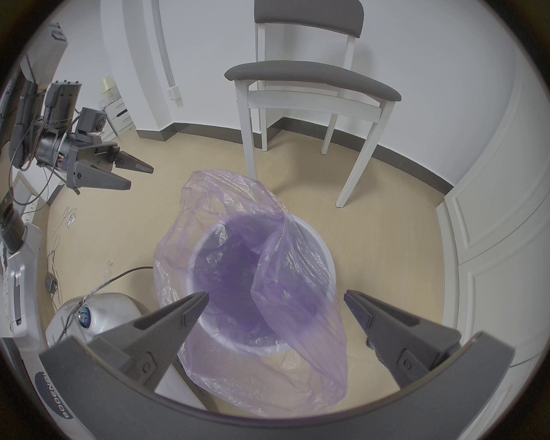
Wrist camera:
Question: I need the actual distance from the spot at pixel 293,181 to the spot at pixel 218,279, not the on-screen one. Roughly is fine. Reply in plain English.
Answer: Straight-line distance, the spot at pixel 293,181 to the spot at pixel 218,279: 0.52m.

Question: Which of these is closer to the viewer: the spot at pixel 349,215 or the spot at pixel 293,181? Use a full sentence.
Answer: When the spot at pixel 349,215 and the spot at pixel 293,181 are compared by distance to the camera, the closer is the spot at pixel 349,215.

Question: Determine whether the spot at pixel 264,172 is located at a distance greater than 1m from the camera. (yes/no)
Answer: no

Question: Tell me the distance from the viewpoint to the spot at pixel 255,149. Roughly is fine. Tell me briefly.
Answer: The spot at pixel 255,149 is at a depth of 0.79m.

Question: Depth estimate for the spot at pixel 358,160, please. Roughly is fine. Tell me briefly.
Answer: The depth of the spot at pixel 358,160 is 0.40m.

